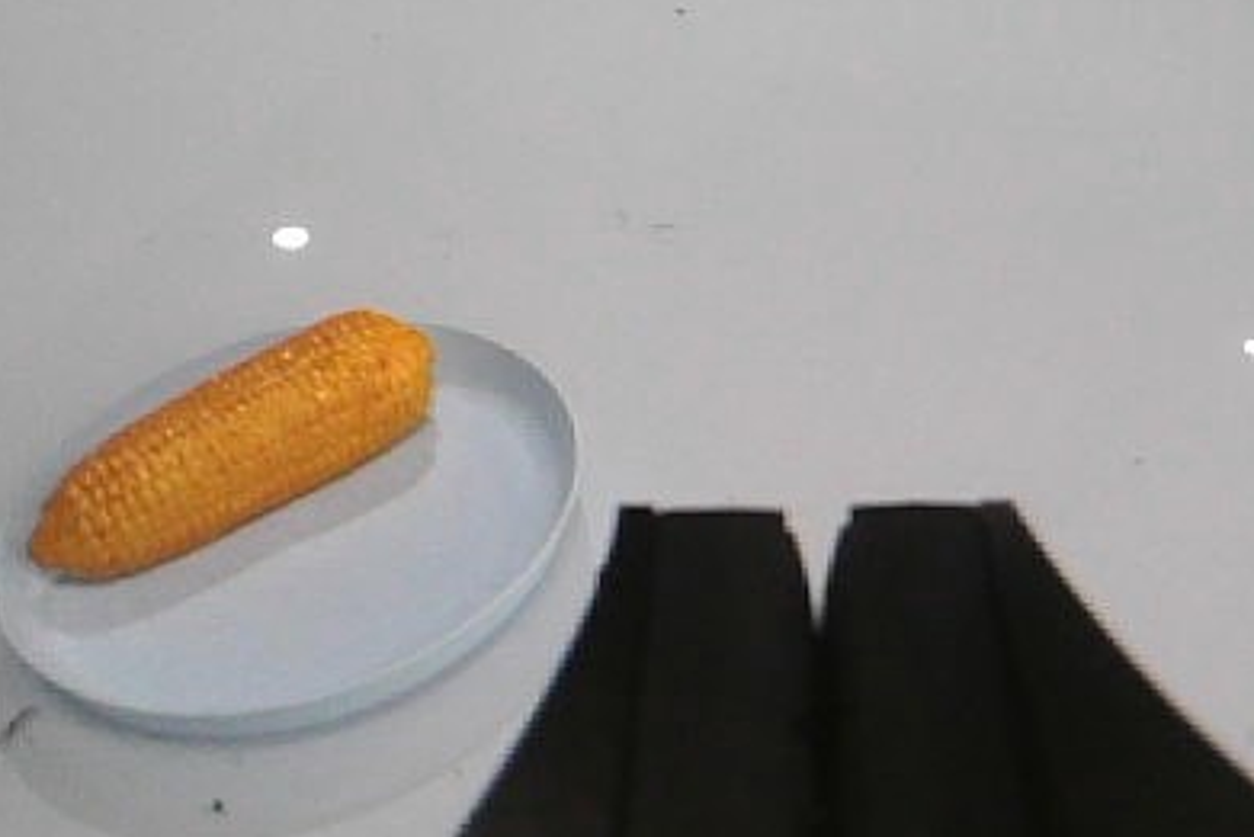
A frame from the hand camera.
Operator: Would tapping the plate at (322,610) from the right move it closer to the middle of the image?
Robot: no
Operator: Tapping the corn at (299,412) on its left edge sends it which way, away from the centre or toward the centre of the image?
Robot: toward the centre
